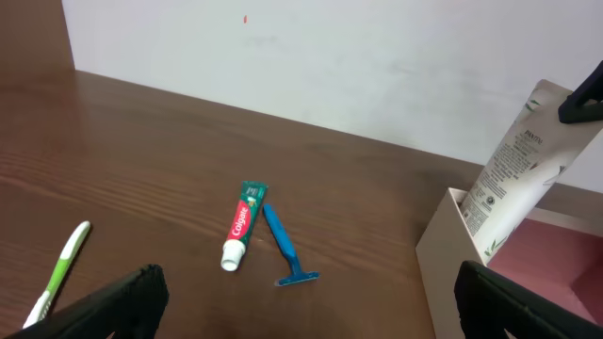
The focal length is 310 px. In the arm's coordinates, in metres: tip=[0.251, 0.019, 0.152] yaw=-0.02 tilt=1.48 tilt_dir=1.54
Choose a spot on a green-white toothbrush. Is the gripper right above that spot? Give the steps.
Green-white toothbrush: pixel (78, 235)
Spot straight below the gripper: below the picture
Offset right in the picture ~ -0.181 m
Offset up in the picture ~ 0.143 m
Picture right, in the arm's axes = (cos(yaw), sin(yaw)) = (cos(-0.02), sin(-0.02)) = (1.000, -0.020)
Picture up, in the arm's axes = (-sin(yaw), cos(yaw)) = (0.020, 1.000)
Move = offset right * picture right + offset up * picture up = -0.181 * (1.000, -0.020) + 0.143 * (0.020, 1.000) = (-0.178, 0.147) m
Target = tip + move = (0.251, 0.019) + (-0.178, 0.147) = (0.073, 0.166) m
Length of the move = sqrt((-0.178)**2 + 0.147**2) = 0.231 m
Lined up (within 0.02 m)? 0.231 >= 0.02, so no
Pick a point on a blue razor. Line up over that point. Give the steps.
Blue razor: pixel (300, 276)
Spot straight below the gripper: below the picture
Offset right in the picture ~ 0.029 m
Offset up in the picture ~ 0.134 m
Picture right, in the arm's axes = (cos(yaw), sin(yaw)) = (cos(-0.02), sin(-0.02)) = (1.000, -0.020)
Picture up, in the arm's axes = (-sin(yaw), cos(yaw)) = (0.020, 1.000)
Move = offset right * picture right + offset up * picture up = 0.029 * (1.000, -0.020) + 0.134 * (0.020, 1.000) = (0.032, 0.133) m
Target = tip + move = (0.251, 0.019) + (0.032, 0.133) = (0.283, 0.152) m
Length of the move = sqrt(0.032**2 + 0.133**2) = 0.137 m
Lined up before the move (within 0.02 m)? 0.137 >= 0.02, so no
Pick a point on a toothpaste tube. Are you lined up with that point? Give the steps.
Toothpaste tube: pixel (254, 188)
Spot straight below the gripper: below the picture
Offset right in the picture ~ -0.032 m
Offset up in the picture ~ 0.256 m
Picture right, in the arm's axes = (cos(yaw), sin(yaw)) = (cos(-0.02), sin(-0.02)) = (1.000, -0.020)
Picture up, in the arm's axes = (-sin(yaw), cos(yaw)) = (0.020, 1.000)
Move = offset right * picture right + offset up * picture up = -0.032 * (1.000, -0.020) + 0.256 * (0.020, 1.000) = (-0.027, 0.257) m
Target = tip + move = (0.251, 0.019) + (-0.027, 0.257) = (0.224, 0.276) m
Length of the move = sqrt((-0.027)**2 + 0.257**2) = 0.258 m
Lined up (within 0.02 m)? 0.258 >= 0.02, so no
